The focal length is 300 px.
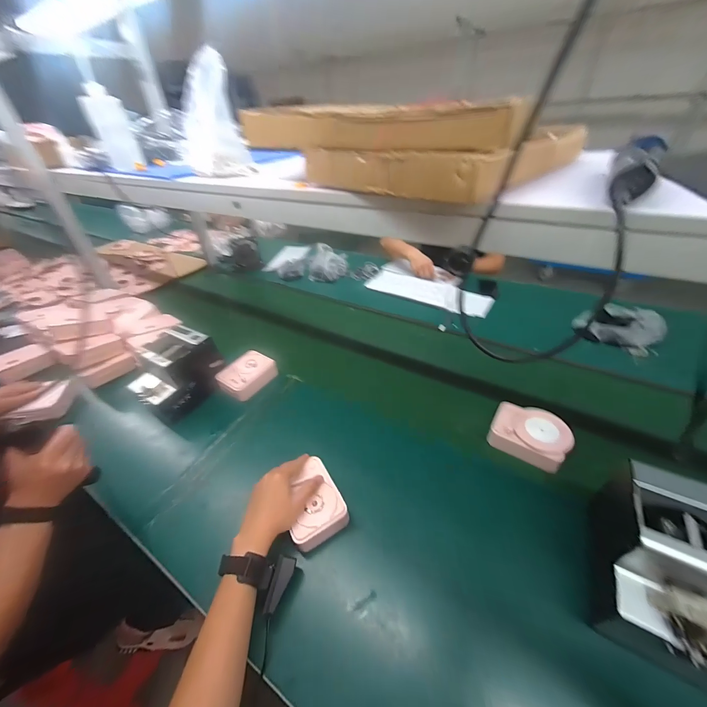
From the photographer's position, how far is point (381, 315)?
110.2 centimetres

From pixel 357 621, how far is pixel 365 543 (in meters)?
0.14

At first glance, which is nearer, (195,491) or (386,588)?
(195,491)

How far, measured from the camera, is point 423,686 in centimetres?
56.3

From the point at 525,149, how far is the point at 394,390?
52.6 cm

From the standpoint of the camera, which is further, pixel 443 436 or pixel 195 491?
pixel 443 436

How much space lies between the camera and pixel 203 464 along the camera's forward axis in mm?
621

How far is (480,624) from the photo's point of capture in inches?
22.08

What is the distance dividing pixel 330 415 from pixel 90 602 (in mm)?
672

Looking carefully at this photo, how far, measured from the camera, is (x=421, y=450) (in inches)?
28.11

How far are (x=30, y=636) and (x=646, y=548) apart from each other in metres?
1.05

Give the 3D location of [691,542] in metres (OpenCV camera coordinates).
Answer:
(0.397, 0.222, 0.352)

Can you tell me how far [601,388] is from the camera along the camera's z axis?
2.024ft

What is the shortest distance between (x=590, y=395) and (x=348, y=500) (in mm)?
593

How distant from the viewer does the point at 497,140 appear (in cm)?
32.9

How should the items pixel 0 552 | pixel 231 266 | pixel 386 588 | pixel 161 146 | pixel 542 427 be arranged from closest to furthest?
pixel 0 552, pixel 542 427, pixel 386 588, pixel 161 146, pixel 231 266

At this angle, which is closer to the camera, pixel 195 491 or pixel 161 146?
pixel 195 491

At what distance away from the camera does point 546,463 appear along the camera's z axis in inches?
21.56

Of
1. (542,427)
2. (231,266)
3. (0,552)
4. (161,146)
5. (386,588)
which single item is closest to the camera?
(0,552)

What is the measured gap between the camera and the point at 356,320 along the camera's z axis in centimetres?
112.7

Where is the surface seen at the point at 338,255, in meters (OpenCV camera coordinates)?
(-0.064, -0.408, 1.257)

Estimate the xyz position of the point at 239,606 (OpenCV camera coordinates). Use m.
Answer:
(-0.147, 0.326, 0.388)

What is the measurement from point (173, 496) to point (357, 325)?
2.500ft
